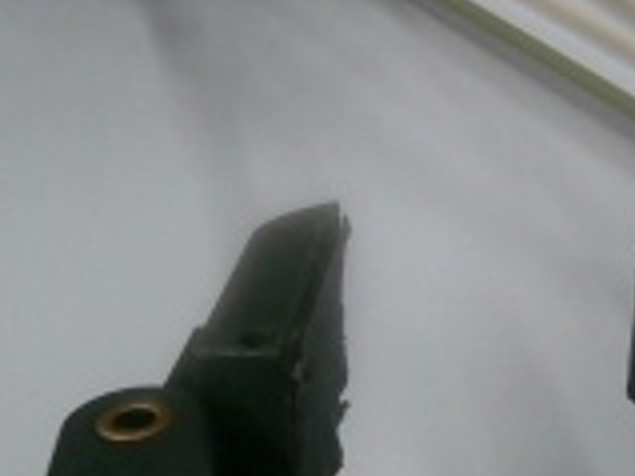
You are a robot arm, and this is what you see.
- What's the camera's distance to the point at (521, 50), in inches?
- 11.4 in
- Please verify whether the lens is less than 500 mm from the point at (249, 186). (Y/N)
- Y
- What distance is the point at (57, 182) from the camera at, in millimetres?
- 291 mm
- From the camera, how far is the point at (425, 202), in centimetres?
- 26.0 cm
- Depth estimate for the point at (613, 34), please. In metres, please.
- 0.286 m
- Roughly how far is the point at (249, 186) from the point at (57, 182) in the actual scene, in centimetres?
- 6.4 cm
